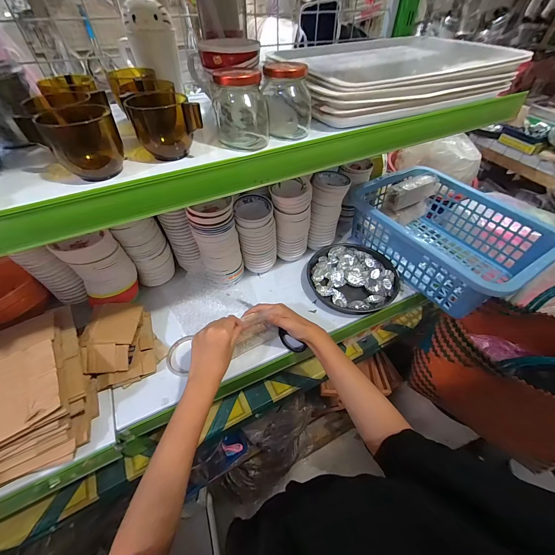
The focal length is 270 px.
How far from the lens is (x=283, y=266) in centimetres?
71.4

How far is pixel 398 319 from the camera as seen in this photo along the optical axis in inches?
29.83

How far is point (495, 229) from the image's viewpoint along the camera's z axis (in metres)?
0.702

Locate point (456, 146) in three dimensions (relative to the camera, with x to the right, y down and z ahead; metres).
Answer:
(0.669, -0.489, 1.012)

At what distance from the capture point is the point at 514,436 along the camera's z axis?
612 mm

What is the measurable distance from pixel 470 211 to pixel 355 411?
0.624m

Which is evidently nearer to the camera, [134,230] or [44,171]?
[44,171]

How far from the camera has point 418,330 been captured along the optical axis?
2.798 ft

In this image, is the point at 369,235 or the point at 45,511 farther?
the point at 369,235

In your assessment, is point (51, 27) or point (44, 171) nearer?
point (44, 171)

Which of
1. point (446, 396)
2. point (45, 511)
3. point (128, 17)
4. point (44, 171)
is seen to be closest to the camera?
point (44, 171)

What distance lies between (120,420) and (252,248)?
412mm

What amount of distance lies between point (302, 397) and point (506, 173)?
205.2cm

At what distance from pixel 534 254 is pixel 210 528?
122.5cm

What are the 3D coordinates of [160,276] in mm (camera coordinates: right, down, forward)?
(-280, -3, 650)

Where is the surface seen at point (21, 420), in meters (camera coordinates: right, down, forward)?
(-0.354, 0.198, 0.375)

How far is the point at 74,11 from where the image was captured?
58.90 inches

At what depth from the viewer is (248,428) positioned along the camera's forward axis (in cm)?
81.7

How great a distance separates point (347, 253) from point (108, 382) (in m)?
0.601

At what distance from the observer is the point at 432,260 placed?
0.575m

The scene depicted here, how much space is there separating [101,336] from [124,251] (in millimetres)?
171

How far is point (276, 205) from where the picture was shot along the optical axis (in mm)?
594

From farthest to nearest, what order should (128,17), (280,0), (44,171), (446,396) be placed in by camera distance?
(280,0)
(446,396)
(128,17)
(44,171)
